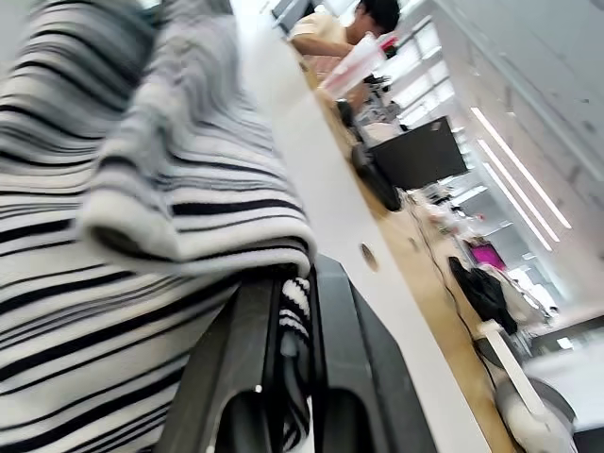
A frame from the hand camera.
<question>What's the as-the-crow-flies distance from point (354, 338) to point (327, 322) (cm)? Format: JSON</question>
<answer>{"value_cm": 0.6}</answer>
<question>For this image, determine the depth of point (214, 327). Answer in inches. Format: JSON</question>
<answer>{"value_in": 2.4}</answer>
